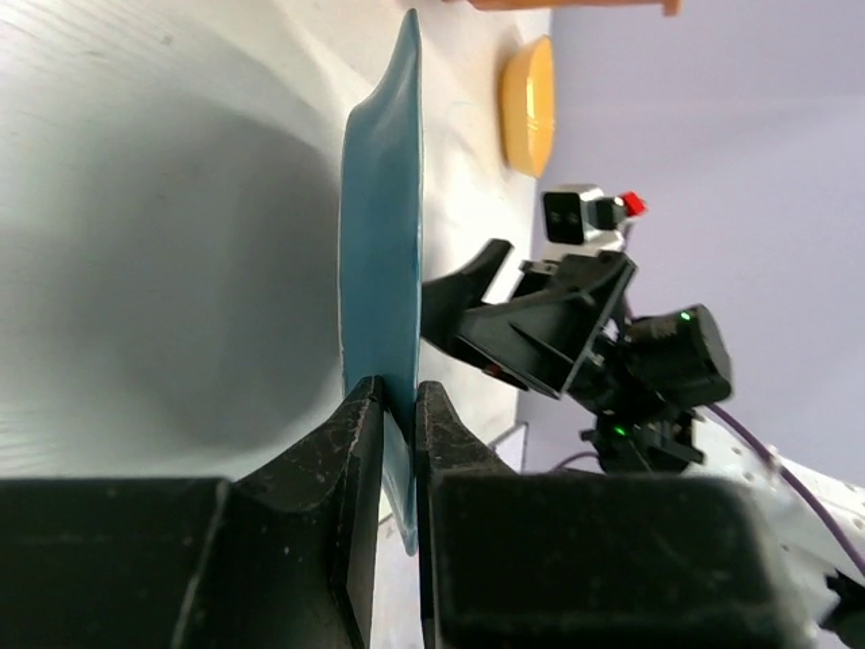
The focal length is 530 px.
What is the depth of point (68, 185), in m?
0.16
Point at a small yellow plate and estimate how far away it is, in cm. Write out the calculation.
Pixel: (527, 88)
Edge pixels: (525, 47), (529, 175)
Span in pixels = sqrt((529 - 525)^2 + (175 - 47)^2) = 128 px
Real span: about 13.3 cm
Distance = focal length * real span / span in pixels = 530 * 13.3 / 128 = 55.1 cm
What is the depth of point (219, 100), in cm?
21.1
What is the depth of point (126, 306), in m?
0.18
